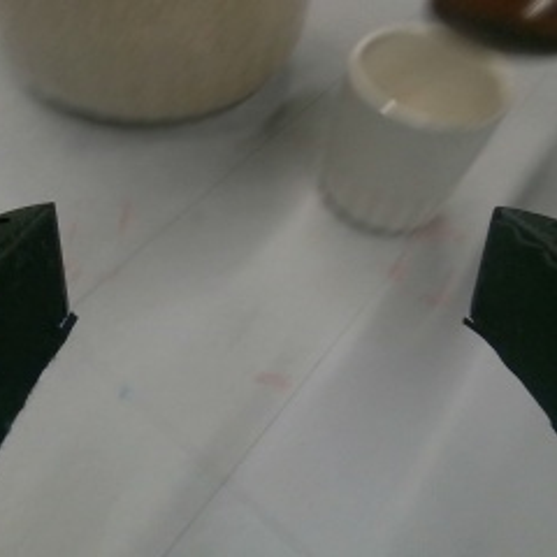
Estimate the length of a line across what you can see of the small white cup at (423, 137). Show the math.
Real span: about 5.6 cm
Endpoints: (343, 97), (471, 161)
Span in the image = sqrt((471 - 343)^2 + (161 - 97)^2) = 143 px
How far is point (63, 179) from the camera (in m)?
0.243
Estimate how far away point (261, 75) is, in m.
0.258
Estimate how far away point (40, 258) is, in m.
0.088
